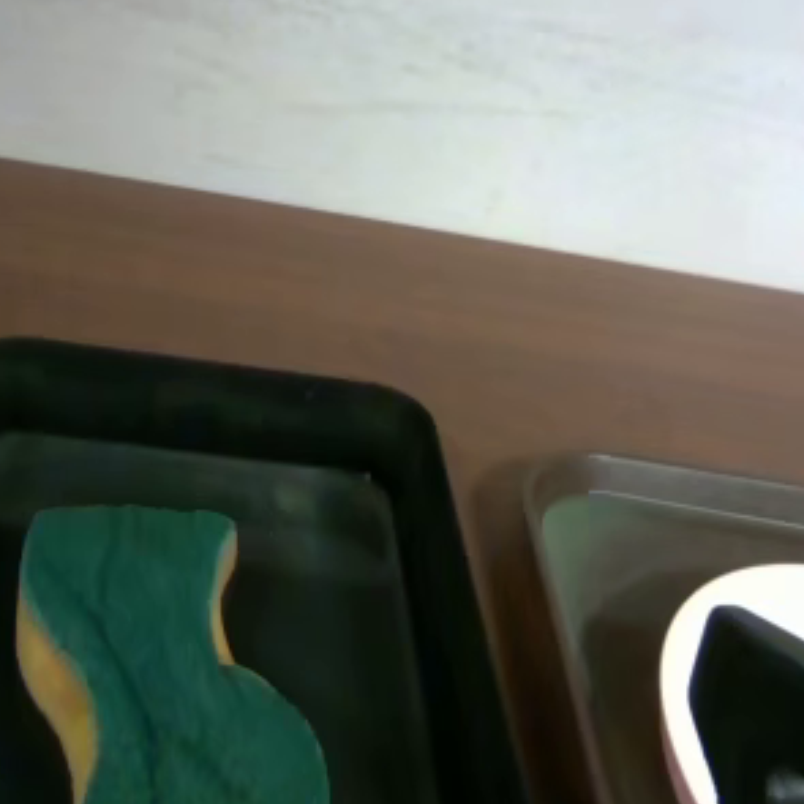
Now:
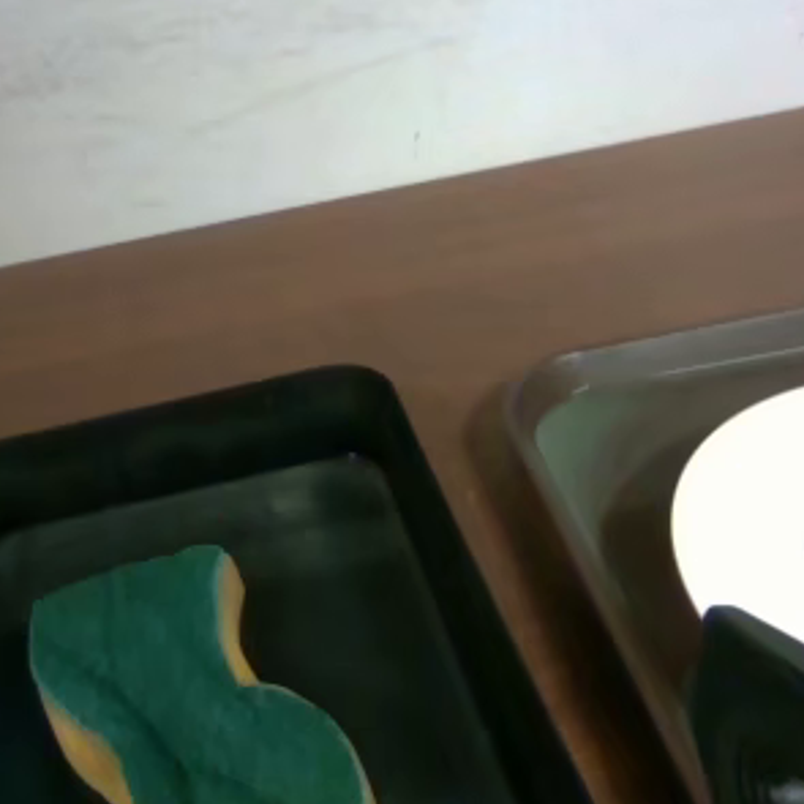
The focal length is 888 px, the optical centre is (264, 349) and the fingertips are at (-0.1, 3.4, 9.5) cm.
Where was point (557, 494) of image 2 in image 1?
[552, 583]
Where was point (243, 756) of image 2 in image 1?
[217, 733]
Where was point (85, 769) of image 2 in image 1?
[42, 691]
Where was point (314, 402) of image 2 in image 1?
[353, 413]
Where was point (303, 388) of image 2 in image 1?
[347, 396]
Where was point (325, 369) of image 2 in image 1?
[376, 387]
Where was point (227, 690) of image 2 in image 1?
[212, 662]
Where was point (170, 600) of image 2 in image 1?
[174, 556]
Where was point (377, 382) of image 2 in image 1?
[421, 417]
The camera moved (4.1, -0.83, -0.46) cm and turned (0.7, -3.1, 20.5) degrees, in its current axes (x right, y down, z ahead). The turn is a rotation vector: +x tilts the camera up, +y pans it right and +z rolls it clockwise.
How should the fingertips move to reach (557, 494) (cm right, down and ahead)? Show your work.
In image 1: (552, 583)
Lens distortion: small
Without the rotation = (552, 583) rotated by (-0.7, 3.1, -20.5) degrees = (674, 472)
Shift in x = 674 - 557 = 117 px
Pixels from centre = 674 - 264 = 410 px
Depth = (focal length × move right - pixels from centre × move ahead) / shift = (888 × 4.1 - 410 × (-0.46)) / 117 = (3640.8 - (-188.6)) / 117 = 3829.4 / 117 = 32.7 cm
Right of the camera = (x - centre x) × depth / focal length = (557 - 264) × 32.7 / 888 = 10.8 cm
Down from the camera = (y - centre y) × depth / focal length = (494 - 349) × 32.7 / 888 = 5.3 cm
From the fingertips = (right, down, depth) - fingertips = (10.8, 5.3, 32.7) - (-0.1, 3.4, 9.5) = (10.9, 1.9, 23.2) cm
Between the fingers? no
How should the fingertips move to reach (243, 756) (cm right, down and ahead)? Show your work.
In image 1: (217, 733)
Lens distortion: small
Without the rotation = (217, 733) rotated by (-0.7, 3.1, -20.5) degrees = (404, 730)
Shift in x = 404 - 243 = 161 px
Pixels from centre = 404 - 264 = 140 px
Depth = (focal length × move right - pixels from centre × move ahead) / shift = (888 × 4.1 - 140 × (-0.46)) / 161 = (3640.8 - (-64.4)) / 161 = 3705.2 / 161 = 23.0 cm
Right of the camera = (x - centre x) × depth / focal length = (243 - 264) × 23.0 / 888 = -0.5 cm
Down from the camera = (y - centre y) × depth / focal length = (756 - 349) × 23.0 / 888 = 10.5 cm
From the fingertips = (right, down, depth) - fingertips = (-0.5, 10.5, 23.0) - (-0.1, 3.4, 9.5) = (-0.4, 7.1, 13.5) cm
Between the fingers? no
